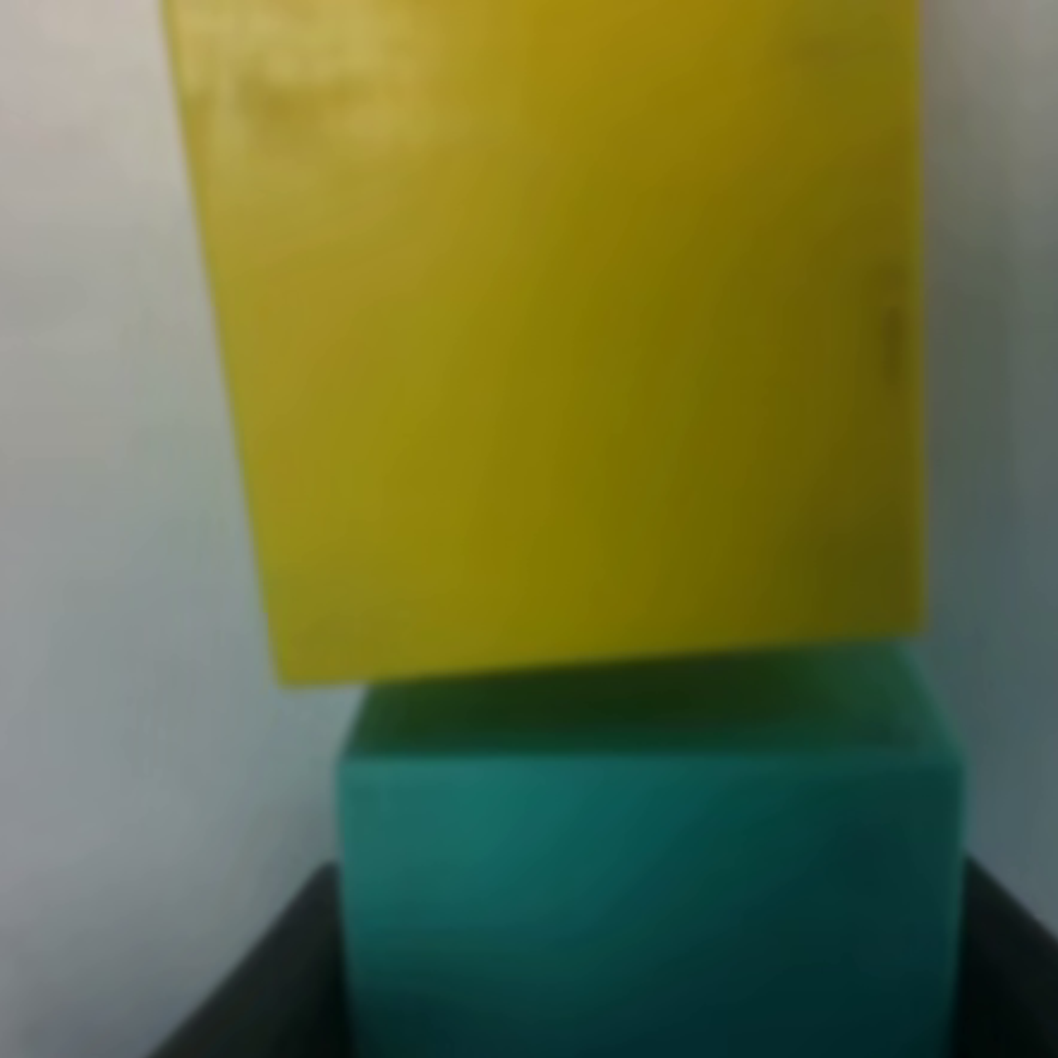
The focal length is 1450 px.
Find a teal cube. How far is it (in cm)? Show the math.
Position in the image: (647, 920)
Opposite edges: (341, 895), (961, 895)
Size in the image = 961 − 341 = 620 px
Physical size ≈ 4.6 cm
Distance = focal length × physical size ÷ size in the image = 1450 × 4.6 ÷ 620 = 10.8 cm
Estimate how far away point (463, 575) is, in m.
0.098
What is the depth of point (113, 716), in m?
0.136
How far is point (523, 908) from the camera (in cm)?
10.8
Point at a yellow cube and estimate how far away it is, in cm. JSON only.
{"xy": [563, 324], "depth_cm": 9.4}
